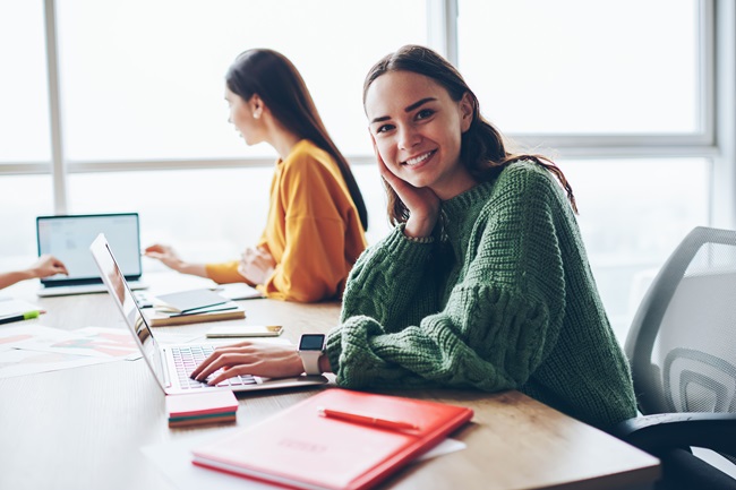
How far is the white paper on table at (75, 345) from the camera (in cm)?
144.4
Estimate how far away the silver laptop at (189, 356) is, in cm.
111.2
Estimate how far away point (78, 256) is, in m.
2.219
